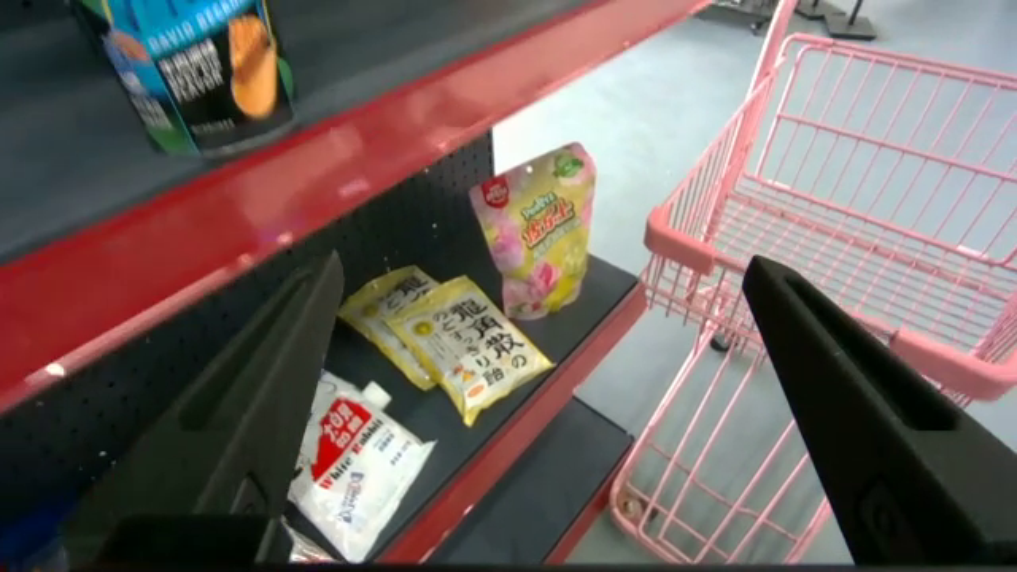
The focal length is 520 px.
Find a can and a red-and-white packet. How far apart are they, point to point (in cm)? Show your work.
Can: at (193, 50), depth ≈ 19.1 cm
Red-and-white packet: at (361, 458), depth ≈ 52.9 cm
Difference across the image ≈ 25.8 cm
Depth difference = 52.9 − 19.1 = 33.8 cm
Total distance = √(difference across the image² + depth difference²) = √(25.8² + 33.8²) = 42.5 cm
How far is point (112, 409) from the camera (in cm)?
53.1
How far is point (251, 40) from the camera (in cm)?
20.2
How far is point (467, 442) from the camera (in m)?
0.57
